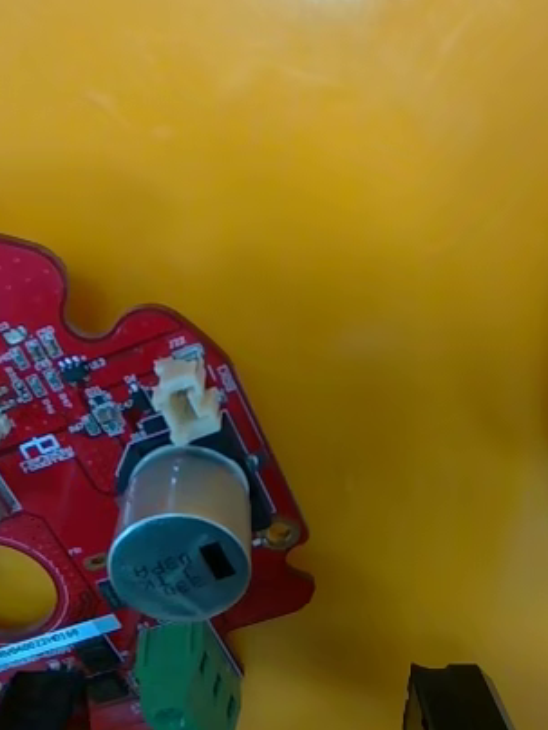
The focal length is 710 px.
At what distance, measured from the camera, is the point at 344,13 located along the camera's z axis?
0.275 ft

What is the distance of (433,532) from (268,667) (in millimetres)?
35

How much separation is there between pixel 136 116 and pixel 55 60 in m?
0.012

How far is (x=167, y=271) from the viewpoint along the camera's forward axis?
0.308 feet

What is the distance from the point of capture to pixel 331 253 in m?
0.093

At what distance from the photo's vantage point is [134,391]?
88 millimetres

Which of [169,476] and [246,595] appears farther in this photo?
[246,595]

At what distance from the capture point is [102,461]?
0.092 meters

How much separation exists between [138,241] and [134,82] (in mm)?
20

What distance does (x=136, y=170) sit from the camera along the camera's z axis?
9.0 cm

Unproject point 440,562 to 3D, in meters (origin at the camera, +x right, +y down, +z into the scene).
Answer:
(0.025, 0.030, 0.107)

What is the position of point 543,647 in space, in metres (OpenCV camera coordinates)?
(0.042, 0.044, 0.112)

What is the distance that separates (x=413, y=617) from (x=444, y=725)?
0.021 m

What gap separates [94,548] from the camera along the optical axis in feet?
0.326

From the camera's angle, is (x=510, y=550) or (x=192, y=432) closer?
(x=192, y=432)

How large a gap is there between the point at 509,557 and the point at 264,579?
36 millimetres

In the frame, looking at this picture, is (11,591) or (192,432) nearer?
(192,432)

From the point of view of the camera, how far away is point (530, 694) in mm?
115

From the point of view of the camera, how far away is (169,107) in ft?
0.287

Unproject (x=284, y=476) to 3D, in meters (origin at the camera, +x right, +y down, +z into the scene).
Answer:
(0.002, 0.016, 0.103)

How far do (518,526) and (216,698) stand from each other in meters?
0.050
